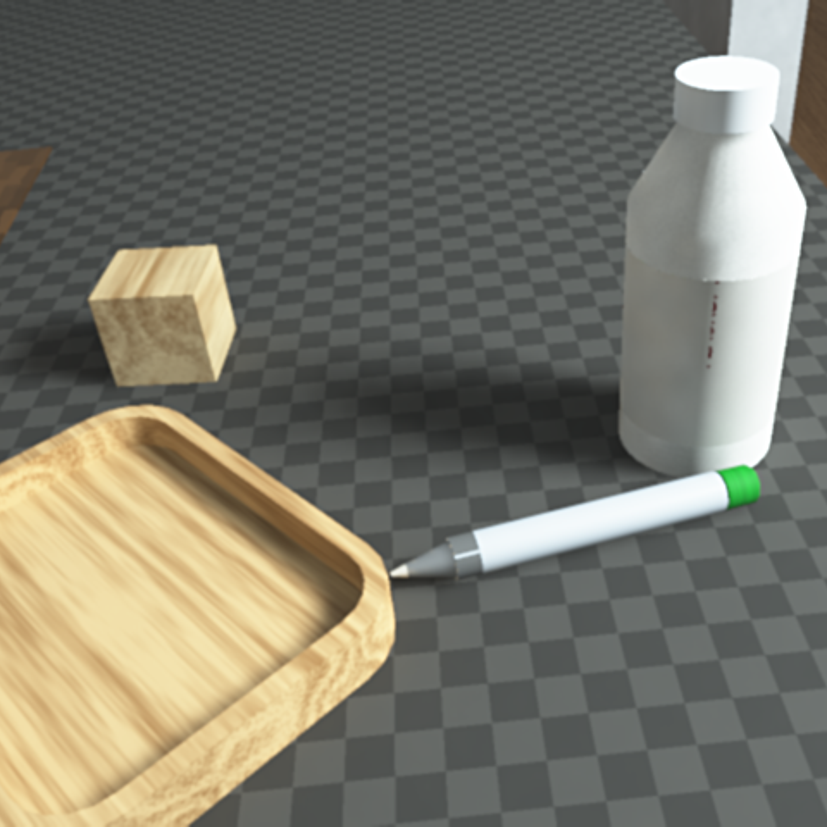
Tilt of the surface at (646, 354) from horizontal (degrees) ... 90 degrees
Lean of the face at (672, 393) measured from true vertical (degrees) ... 0 degrees
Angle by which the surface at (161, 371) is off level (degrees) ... 90 degrees
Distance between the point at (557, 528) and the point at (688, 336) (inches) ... 3.0 in
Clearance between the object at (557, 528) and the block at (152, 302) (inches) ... 5.9 in
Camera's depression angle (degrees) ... 36 degrees
